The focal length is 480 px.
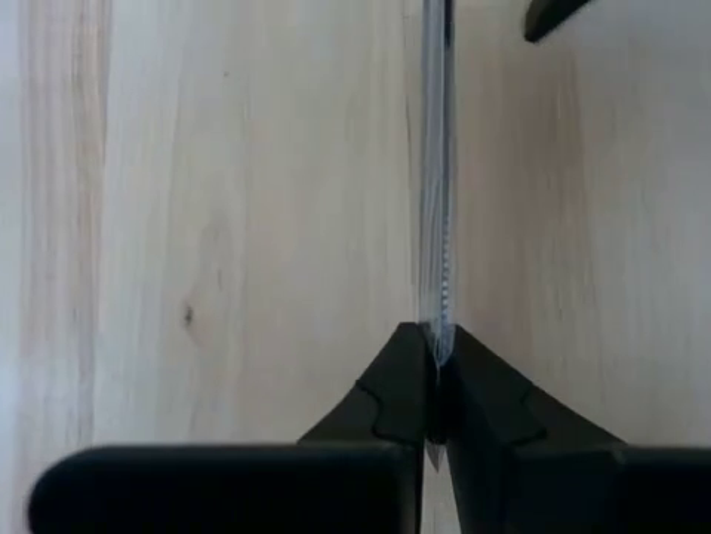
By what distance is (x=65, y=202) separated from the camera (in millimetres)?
155

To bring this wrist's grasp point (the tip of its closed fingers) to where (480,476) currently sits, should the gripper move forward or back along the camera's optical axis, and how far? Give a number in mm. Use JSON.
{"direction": "back", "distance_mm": 37}

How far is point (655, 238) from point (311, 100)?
0.101 metres

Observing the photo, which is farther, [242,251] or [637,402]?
[242,251]

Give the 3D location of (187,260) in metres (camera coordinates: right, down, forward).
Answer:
(-0.049, -0.002, 0.144)

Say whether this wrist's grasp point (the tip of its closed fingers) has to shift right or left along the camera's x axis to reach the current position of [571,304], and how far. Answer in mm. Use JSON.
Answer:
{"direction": "right", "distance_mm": 37}

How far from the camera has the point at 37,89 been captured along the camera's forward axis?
0.163m

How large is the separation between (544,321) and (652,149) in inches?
2.09

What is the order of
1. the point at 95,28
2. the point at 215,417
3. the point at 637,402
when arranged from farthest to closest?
the point at 95,28 > the point at 215,417 > the point at 637,402

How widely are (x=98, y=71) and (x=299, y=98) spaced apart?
2.72 inches

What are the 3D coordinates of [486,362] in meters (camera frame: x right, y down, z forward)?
(0.023, 0.017, 0.083)

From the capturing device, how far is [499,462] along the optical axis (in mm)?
62

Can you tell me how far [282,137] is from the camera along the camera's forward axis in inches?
5.59

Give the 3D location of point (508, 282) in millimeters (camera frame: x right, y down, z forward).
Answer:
(40, 4, 123)

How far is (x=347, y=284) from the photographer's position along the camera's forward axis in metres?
0.133

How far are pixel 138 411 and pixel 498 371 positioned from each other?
0.108m

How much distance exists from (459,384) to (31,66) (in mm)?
173

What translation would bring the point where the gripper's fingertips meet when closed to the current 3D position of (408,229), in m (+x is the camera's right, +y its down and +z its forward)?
(-0.004, -0.028, 0.022)

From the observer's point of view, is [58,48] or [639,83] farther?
[58,48]

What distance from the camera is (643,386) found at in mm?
113

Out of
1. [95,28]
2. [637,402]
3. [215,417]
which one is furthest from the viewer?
[95,28]

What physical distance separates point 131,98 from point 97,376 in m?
0.085

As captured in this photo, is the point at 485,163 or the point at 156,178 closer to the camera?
the point at 485,163

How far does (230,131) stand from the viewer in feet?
0.478

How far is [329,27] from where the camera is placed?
0.469 feet

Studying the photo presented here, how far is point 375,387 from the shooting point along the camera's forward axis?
0.074 metres

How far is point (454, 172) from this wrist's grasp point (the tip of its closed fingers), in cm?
4.9
